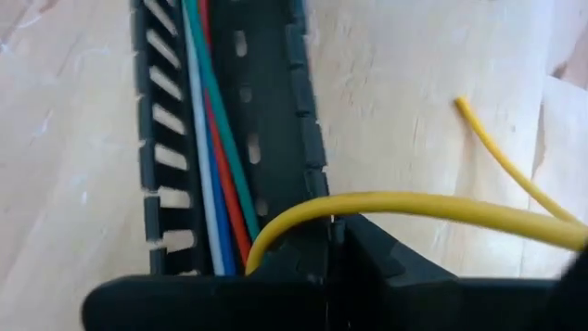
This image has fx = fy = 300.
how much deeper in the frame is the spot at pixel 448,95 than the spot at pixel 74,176 4.0 cm
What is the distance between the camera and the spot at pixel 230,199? 12.3 cm
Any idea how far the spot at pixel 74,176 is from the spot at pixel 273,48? 10.2 cm
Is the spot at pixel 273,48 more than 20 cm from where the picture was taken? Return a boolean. False
